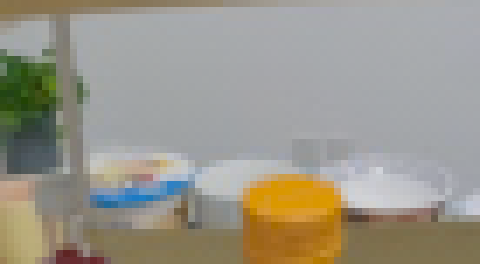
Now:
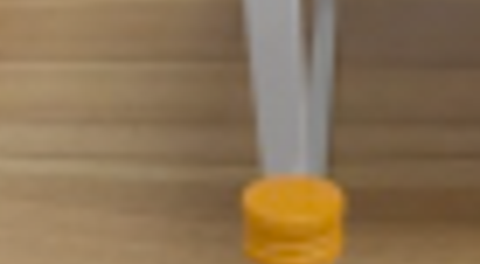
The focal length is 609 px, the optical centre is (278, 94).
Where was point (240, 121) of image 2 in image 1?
out of view
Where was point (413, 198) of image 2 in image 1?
out of view
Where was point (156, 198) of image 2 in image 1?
out of view
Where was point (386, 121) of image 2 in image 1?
out of view
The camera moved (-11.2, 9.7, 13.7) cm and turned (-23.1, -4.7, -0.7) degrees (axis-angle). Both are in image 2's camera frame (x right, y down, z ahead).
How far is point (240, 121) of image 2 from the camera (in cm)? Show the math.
Same point in image 1: out of view, so can't triangulate
Estimated depth ≈ 28.6 cm
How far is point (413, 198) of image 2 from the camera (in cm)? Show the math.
Same point in image 1: out of view, so can't triangulate
Estimated depth ≈ 23.9 cm
